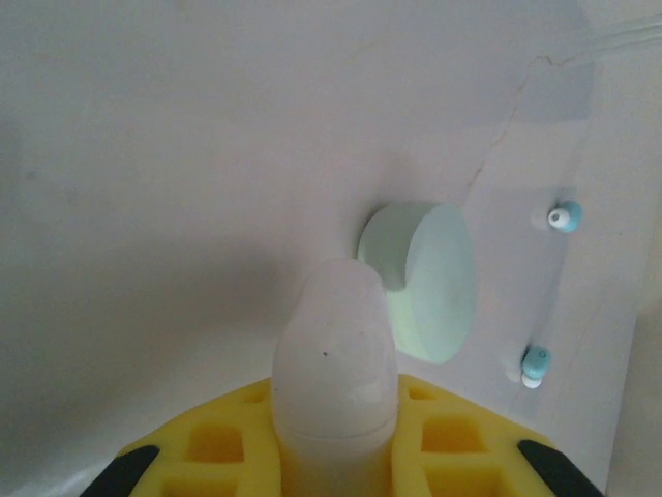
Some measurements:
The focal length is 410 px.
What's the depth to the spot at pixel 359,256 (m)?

I'd estimate 0.138 m.

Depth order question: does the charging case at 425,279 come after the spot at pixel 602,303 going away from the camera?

no

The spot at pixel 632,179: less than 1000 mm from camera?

yes

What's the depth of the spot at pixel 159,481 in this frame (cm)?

About 5.5 cm.

